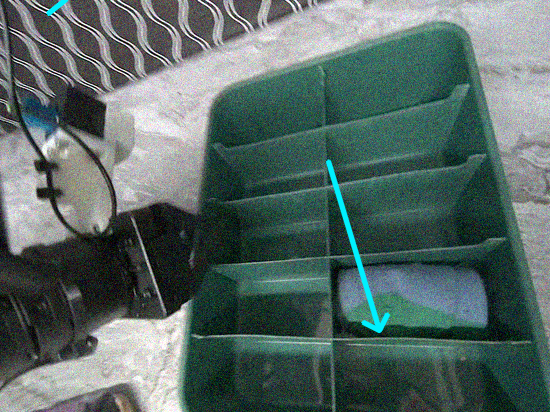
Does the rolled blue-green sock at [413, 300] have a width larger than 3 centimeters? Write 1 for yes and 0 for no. 1
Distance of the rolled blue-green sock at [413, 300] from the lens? About 20.4 centimeters
